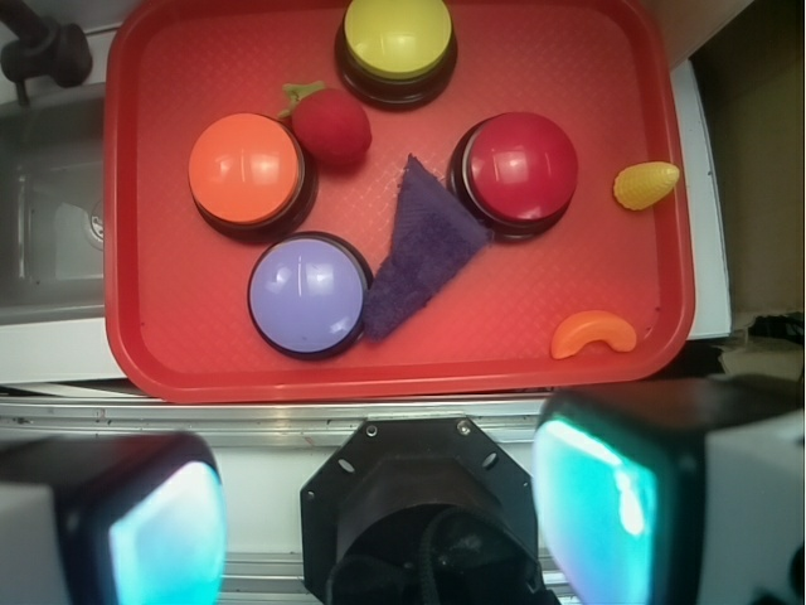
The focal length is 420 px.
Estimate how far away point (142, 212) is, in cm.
28.6
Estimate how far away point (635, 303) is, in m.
0.29
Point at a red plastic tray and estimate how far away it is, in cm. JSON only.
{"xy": [153, 359], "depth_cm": 28.1}
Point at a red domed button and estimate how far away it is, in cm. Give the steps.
Position in the image: (516, 170)
Edges: (518, 112), (518, 233)
Apparent span = 233 - 112 = 121 px
Real span ≈ 7.8 cm
Distance from the camera = focal length · real span / apparent span = 420 · 7.8 / 121 = 27.1 cm
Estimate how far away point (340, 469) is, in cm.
26.0
